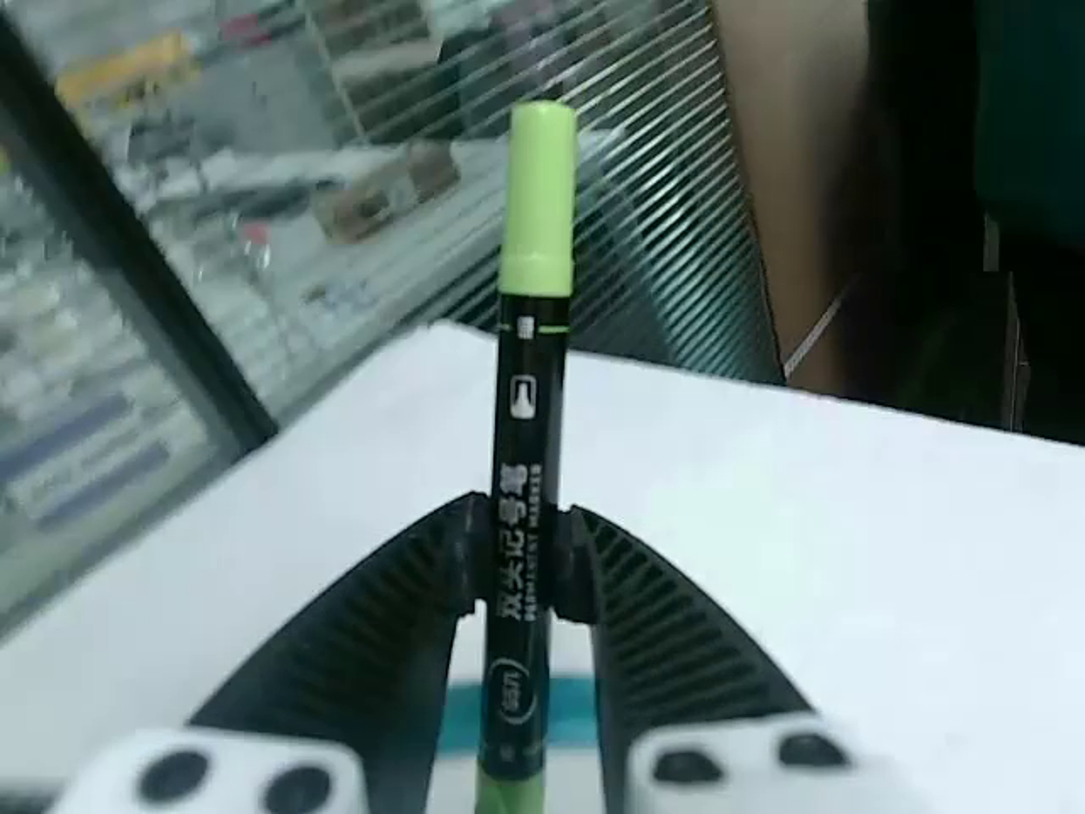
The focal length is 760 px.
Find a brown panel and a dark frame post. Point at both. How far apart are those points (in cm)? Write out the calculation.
Brown panel: pixel (789, 170), depth ~ 125.8 cm
Dark frame post: pixel (138, 255), depth ~ 58.4 cm
Gap across the image ~ 75.0 cm
Depth gap = 125.8 - 58.4 = 67.4 cm
Distance = sqrt(gap across the image**2 + depth gap**2) = sqrt(75.0**2 + 67.4**2) = 100.8 cm
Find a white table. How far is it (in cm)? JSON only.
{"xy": [848, 543], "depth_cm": 38.6}
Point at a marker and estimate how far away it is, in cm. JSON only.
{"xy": [523, 441], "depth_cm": 13.2}
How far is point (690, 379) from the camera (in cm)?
53.4
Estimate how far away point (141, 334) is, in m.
0.617
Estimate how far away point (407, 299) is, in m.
0.794
